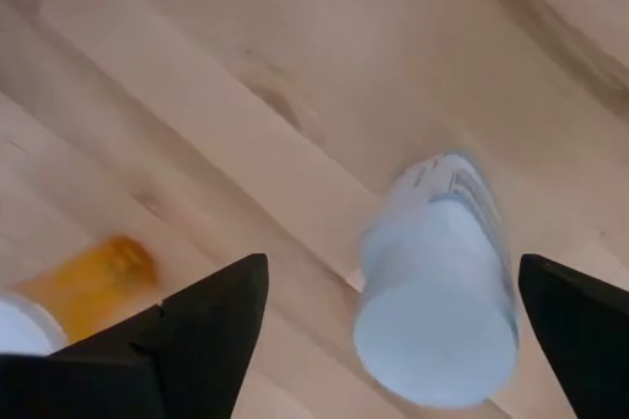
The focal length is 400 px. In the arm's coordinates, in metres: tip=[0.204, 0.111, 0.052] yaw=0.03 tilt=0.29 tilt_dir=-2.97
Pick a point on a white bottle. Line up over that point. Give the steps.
White bottle: at (437, 299)
Going straight down, the gripper lands at: (399, 267)
Offset right in the picture: about 0.013 m
Offset up in the picture: about 0.008 m, ignoring height (the point only appears below the landing spot because of the viewpoint)
Picture right, in the arm's axes = (cos(yaw), sin(yaw)) = (cos(0.03), sin(0.03)) = (1.000, 0.030)
Picture up, in the arm's axes = (-sin(yaw), cos(yaw)) = (-0.030, 1.000)
Move = offset right * picture right + offset up * picture up = 0.013 * (1.000, 0.030) + 0.008 * (-0.030, 1.000) = (0.013, 0.008) m
Goal = tip + move = (0.204, 0.111) + (0.013, 0.008) = (0.217, 0.119) m
Length of the move = sqrt(0.013^2 + 0.008^2) = 0.015 m
Lined up to begin with (within 0.02 m)? 0.015 < 0.02, so yes
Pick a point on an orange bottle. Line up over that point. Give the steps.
Orange bottle: at (84, 286)
Going straight down, the gripper lands at: (399, 267)
Offset right in the picture: about -0.156 m
Offset up in the picture: about -0.052 m
Picture right, in the arm's axes = (cos(yaw), sin(yaw)) = (cos(0.03), sin(0.03)) = (1.000, 0.030)
Picture up, in the arm's axes = (-sin(yaw), cos(yaw)) = (-0.030, 1.000)
Move = offset right * picture right + offset up * picture up = -0.156 * (1.000, 0.030) + (-0.052) * (-0.030, 1.000) = (-0.154, -0.057) m
Goal = tip + move = (0.204, 0.111) + (-0.154, -0.057) = (0.050, 0.054) m
Length of the move = sqrt((-0.154)^2 + (-0.057)^2) = 0.164 m
Lined up to begin with (within 0.02 m)? 0.164 >= 0.02, so no
